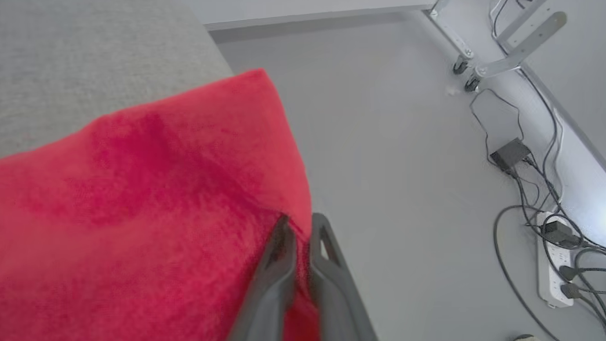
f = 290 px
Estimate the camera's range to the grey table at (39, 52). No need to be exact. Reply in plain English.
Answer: The z-distance from the camera to the grey table at (39, 52) is 19 cm.
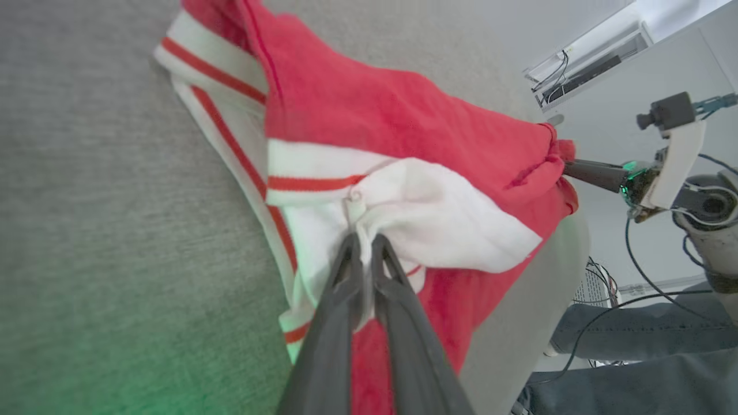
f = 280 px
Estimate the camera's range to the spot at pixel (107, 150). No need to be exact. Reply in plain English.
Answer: The z-distance from the camera to the spot at pixel (107, 150) is 9 cm.
